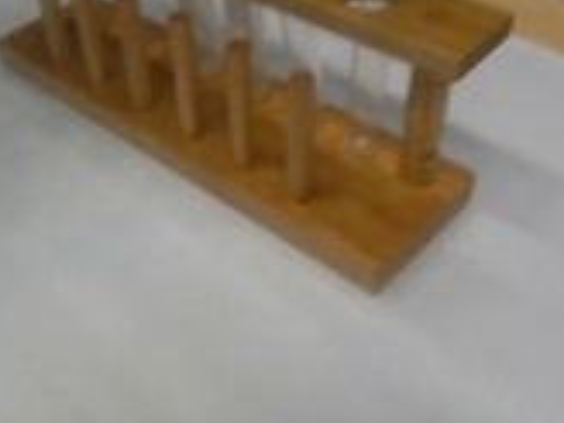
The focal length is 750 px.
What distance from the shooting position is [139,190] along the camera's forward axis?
0.32 m

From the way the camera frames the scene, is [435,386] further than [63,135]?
No

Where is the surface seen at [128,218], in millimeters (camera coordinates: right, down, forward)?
(-64, 3, 306)

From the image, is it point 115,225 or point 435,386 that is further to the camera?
point 115,225

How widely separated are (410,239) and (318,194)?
4.0 cm

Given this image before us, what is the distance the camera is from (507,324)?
273 millimetres

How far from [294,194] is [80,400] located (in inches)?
4.34

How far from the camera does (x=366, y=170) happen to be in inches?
12.05

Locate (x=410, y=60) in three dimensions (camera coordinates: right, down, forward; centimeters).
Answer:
(4.1, -4.9, 25.1)

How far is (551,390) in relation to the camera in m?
0.26

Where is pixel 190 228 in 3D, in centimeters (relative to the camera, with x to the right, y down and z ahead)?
(-3.8, 0.7, 30.3)

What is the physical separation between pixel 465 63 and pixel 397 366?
0.10 m

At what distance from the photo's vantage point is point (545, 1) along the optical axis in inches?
18.46

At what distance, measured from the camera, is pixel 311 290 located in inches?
11.10

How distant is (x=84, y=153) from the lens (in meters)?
0.34

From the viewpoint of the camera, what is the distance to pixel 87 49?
0.33 meters

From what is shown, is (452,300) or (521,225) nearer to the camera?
(452,300)

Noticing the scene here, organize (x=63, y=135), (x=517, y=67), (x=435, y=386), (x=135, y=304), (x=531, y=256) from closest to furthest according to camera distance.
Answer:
(x=435, y=386) → (x=135, y=304) → (x=531, y=256) → (x=63, y=135) → (x=517, y=67)

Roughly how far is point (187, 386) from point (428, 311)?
0.09m

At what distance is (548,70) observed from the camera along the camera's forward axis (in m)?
0.38

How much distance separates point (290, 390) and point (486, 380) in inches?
2.55

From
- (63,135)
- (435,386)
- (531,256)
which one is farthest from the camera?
(63,135)

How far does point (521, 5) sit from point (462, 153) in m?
0.17
